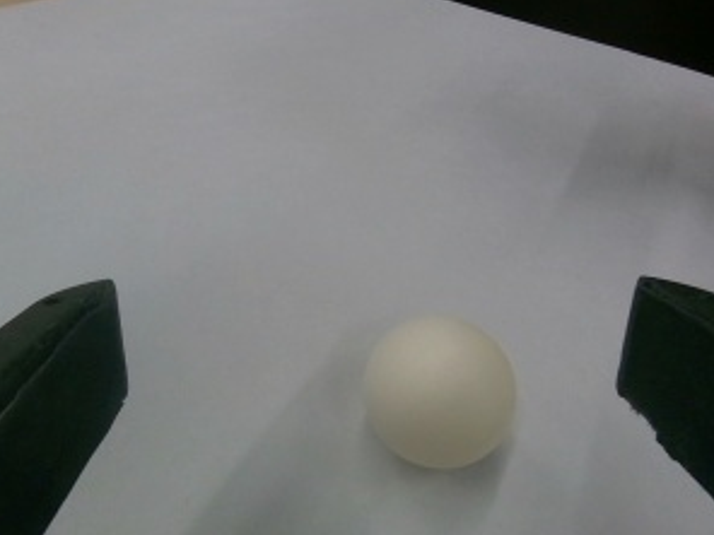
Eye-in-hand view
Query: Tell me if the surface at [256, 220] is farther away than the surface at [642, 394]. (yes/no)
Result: yes
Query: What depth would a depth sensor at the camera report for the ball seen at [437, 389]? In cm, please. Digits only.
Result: 13.3
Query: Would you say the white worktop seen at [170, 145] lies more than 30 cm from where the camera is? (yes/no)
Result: no
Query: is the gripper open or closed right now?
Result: it's open
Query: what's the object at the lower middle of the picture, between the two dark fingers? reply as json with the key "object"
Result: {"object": "cream-white ball"}
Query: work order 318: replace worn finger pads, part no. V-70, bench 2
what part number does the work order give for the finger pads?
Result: V-70
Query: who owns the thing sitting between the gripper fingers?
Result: can't tell from the photo
